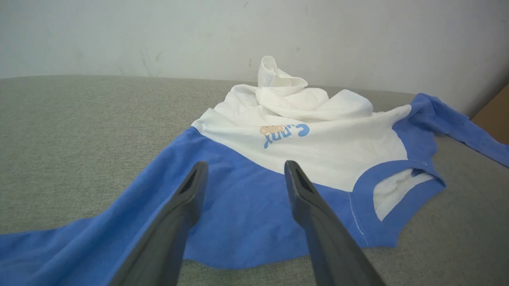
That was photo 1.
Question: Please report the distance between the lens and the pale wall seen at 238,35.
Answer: ~471 mm.

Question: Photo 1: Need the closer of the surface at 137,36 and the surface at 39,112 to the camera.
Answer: The surface at 39,112.

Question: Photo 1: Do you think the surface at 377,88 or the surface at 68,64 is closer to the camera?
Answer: The surface at 68,64.

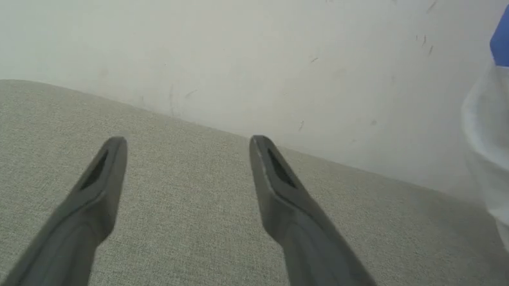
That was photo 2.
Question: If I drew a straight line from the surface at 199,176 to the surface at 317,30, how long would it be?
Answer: ~342 mm.

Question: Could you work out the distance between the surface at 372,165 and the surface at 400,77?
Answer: ~183 mm.

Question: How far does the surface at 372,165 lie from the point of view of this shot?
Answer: ~685 mm.

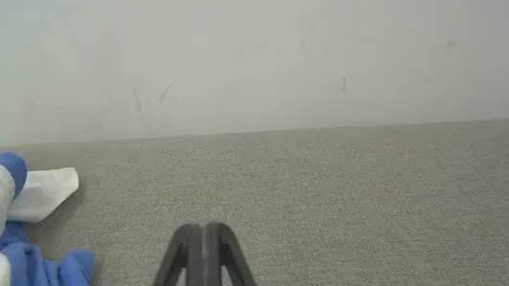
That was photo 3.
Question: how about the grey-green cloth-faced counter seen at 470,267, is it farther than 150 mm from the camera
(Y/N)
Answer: Y.

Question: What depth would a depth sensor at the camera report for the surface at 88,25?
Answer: ~548 mm.

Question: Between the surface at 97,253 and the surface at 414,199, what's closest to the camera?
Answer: The surface at 97,253.

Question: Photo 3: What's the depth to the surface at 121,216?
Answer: ~351 mm.

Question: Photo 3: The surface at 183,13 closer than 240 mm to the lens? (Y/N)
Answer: N.

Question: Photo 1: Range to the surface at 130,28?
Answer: ~419 mm.

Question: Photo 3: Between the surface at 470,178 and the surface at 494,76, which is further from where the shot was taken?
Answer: The surface at 494,76.

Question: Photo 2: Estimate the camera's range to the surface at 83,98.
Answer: ~437 mm.

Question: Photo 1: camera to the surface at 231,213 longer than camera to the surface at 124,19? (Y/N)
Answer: N.

